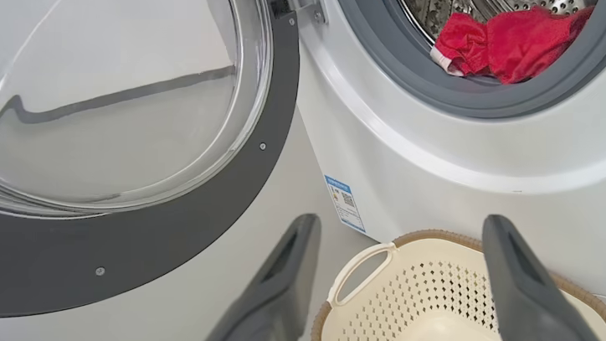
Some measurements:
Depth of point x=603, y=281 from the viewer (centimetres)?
36.1 centimetres

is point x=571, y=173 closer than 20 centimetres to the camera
no

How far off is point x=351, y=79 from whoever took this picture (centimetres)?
54.8 centimetres

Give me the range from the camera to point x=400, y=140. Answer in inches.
20.6 inches

